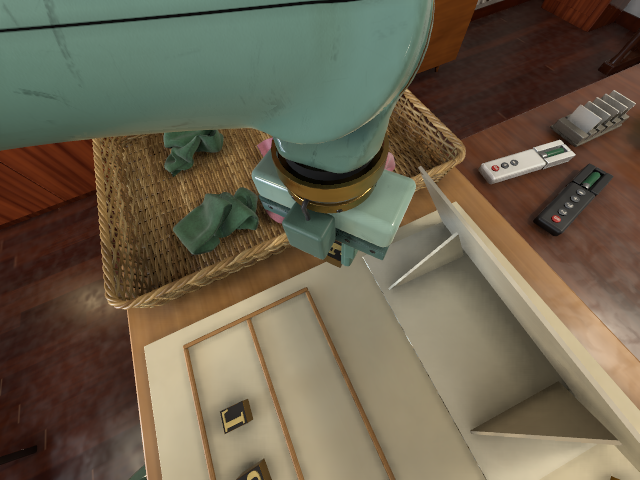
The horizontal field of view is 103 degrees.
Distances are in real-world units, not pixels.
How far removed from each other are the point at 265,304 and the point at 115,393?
3.908 feet

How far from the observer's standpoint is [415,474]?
0.28m

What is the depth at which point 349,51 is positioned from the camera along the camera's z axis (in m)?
0.08

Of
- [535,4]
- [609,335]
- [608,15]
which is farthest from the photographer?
[535,4]

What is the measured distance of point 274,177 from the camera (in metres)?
0.18

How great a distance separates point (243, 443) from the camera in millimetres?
299

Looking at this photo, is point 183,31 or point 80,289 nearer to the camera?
point 183,31

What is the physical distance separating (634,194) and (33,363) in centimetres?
209.9

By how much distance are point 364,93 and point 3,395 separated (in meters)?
1.85

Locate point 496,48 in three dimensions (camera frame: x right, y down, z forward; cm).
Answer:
(134.4, -145.8, 195.3)

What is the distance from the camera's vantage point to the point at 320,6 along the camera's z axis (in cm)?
7.0

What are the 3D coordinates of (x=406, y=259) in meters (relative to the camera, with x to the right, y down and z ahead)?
(0.129, 0.029, 0.383)

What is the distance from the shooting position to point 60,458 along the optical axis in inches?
39.03

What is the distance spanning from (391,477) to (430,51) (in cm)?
206.9

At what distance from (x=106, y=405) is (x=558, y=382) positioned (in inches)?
58.36

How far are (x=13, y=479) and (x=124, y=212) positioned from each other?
4.419 feet

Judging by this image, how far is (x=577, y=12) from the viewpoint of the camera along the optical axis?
1971 millimetres

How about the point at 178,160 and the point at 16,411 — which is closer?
the point at 178,160

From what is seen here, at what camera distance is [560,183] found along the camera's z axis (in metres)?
0.51

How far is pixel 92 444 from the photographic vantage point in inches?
39.56

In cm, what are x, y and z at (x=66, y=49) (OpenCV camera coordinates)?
(-7.0, -5.3, 7.1)

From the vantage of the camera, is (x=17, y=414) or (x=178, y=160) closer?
(x=178, y=160)

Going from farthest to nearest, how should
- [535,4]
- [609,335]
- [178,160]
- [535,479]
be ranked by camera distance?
[535,4] → [178,160] → [609,335] → [535,479]
